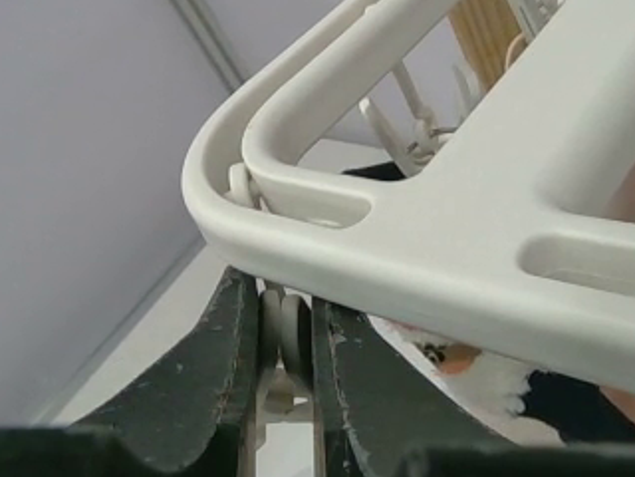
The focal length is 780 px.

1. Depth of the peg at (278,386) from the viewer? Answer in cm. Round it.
13
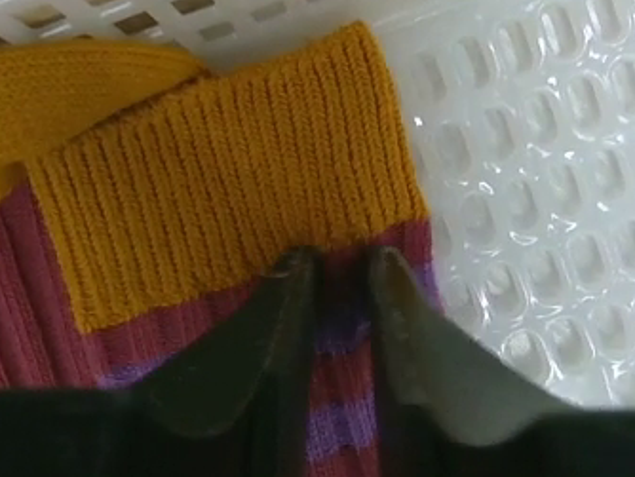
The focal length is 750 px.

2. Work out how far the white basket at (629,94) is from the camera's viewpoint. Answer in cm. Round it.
15
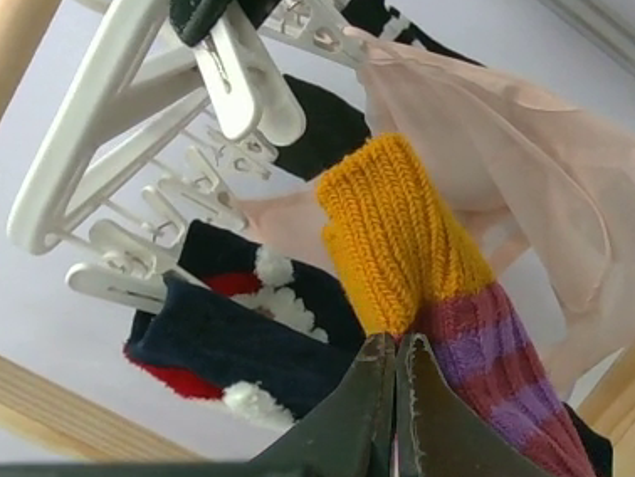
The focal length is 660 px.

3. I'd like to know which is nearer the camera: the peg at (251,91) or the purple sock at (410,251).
purple sock
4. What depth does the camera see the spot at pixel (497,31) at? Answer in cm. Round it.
76
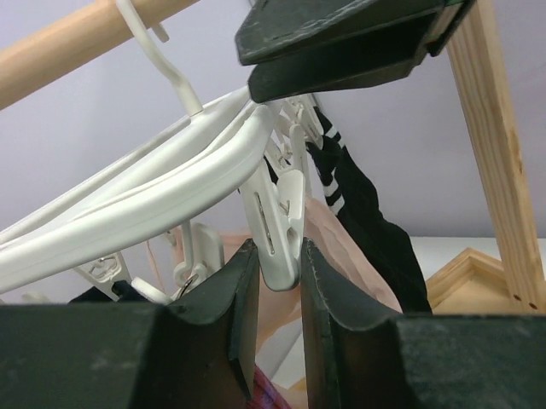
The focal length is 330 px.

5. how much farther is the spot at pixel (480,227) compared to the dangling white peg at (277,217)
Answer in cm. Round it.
54
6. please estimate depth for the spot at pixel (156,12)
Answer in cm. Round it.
22
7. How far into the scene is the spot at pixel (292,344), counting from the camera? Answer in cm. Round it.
66
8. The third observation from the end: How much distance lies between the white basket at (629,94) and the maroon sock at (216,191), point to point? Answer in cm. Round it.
9
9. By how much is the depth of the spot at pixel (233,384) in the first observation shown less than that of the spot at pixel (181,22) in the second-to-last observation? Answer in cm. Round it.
11
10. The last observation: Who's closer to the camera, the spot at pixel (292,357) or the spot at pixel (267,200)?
spot at pixel (267,200)
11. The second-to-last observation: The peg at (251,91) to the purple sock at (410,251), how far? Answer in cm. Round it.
7
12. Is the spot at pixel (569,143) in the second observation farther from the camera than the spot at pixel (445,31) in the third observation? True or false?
false
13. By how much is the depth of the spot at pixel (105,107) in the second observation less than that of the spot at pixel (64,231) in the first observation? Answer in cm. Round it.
82
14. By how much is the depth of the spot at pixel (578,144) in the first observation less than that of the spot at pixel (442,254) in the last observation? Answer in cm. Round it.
53
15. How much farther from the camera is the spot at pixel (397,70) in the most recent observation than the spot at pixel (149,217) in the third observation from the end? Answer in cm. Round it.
2
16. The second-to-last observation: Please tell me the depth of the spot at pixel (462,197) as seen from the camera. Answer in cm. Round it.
38
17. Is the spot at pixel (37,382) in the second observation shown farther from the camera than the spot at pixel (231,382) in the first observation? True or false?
true
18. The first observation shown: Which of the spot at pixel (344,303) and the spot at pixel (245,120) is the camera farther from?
spot at pixel (245,120)
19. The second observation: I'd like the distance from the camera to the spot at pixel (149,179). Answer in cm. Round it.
14
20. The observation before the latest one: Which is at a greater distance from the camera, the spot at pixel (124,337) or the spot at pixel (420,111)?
spot at pixel (124,337)
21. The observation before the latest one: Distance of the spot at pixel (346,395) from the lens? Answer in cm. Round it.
10
